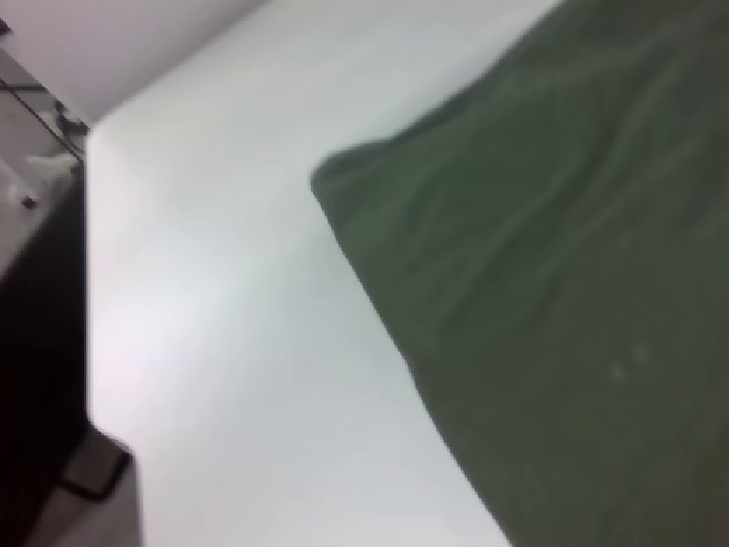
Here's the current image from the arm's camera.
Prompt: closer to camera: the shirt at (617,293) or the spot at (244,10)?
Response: The shirt at (617,293).

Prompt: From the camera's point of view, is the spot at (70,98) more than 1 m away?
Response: No.

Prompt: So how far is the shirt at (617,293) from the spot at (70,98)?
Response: 0.60 m.

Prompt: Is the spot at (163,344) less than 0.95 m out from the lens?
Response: Yes.

